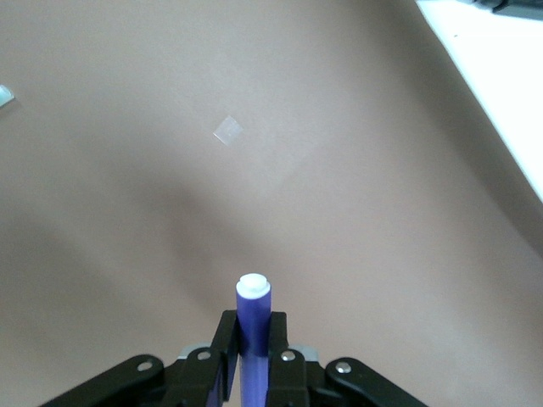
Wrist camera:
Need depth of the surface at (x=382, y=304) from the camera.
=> Roughly 0.476 m
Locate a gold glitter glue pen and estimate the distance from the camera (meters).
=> No gold glitter glue pen in this image
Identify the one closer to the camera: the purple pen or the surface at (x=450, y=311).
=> The purple pen
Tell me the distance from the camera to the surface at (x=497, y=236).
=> Roughly 0.477 m
